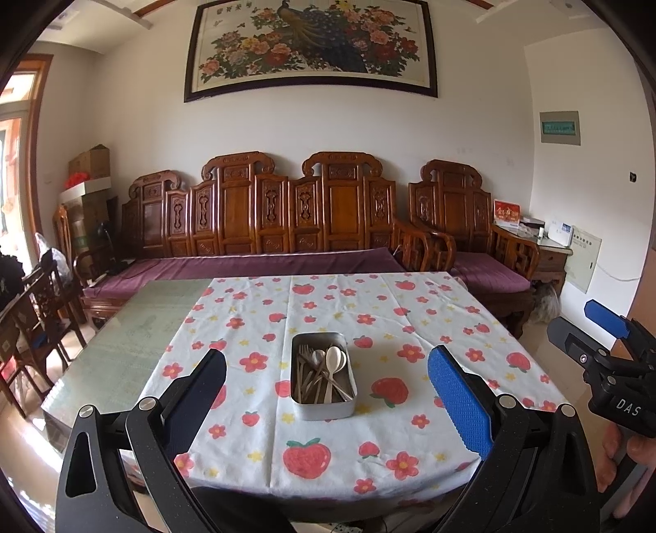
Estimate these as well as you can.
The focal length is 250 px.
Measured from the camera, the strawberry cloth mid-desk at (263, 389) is 0.486 meters away.
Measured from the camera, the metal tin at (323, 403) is 0.442 meters away.
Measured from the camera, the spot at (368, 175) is 1.539 meters away.
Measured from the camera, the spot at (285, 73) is 1.247 meters away.
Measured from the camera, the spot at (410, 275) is 1.013 meters away.
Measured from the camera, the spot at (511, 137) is 1.434 meters away.
